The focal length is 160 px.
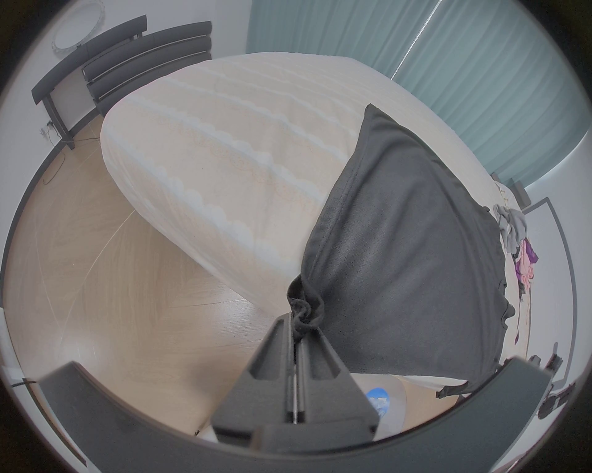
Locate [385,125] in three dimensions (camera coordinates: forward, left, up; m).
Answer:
(0.237, -0.169, 0.209)

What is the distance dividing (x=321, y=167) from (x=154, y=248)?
626 mm

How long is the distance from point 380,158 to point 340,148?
64 mm

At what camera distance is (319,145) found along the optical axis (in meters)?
0.18

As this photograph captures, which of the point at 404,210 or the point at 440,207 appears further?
the point at 440,207

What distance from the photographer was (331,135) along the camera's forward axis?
195mm

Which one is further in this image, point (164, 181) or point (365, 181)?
point (365, 181)

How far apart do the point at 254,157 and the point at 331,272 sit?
13.8 centimetres

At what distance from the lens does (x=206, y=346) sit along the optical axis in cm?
39.4

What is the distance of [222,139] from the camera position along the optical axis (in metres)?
0.15

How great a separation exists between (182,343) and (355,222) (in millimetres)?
583

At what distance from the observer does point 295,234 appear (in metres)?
0.14

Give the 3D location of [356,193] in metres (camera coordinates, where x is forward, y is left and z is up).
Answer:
(0.165, -0.066, 0.047)

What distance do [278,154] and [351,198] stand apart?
0.299 ft

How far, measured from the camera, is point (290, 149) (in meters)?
0.17

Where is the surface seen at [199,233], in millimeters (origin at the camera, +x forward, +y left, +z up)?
(140, 92, 3)

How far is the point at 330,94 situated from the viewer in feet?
0.84

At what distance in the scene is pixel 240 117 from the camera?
0.17 meters

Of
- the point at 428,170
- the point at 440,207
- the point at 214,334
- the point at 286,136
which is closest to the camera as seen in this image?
the point at 286,136

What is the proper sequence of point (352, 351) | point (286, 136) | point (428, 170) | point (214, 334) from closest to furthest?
point (352, 351)
point (286, 136)
point (428, 170)
point (214, 334)

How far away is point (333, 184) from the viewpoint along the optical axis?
6.43 inches

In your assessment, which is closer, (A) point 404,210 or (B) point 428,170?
(A) point 404,210

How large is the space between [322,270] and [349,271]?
2.9cm
